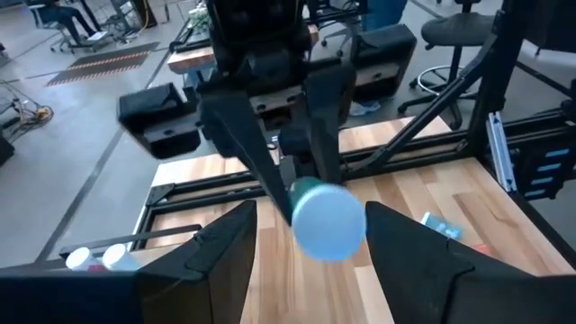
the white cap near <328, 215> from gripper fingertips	1.3 centimeters.
